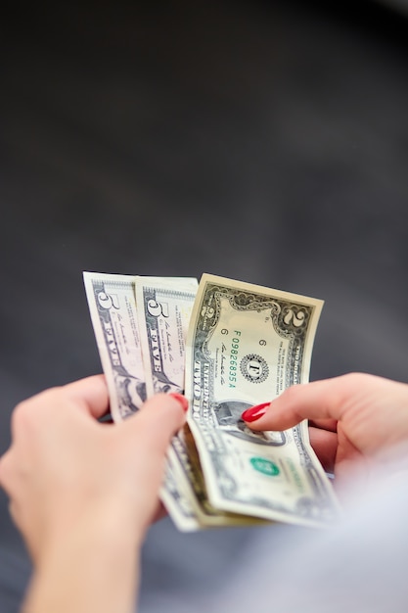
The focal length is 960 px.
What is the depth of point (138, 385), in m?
0.500
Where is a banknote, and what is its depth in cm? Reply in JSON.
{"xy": [132, 365], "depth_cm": 51.0}
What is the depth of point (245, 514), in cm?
43.8
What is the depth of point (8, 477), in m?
0.407
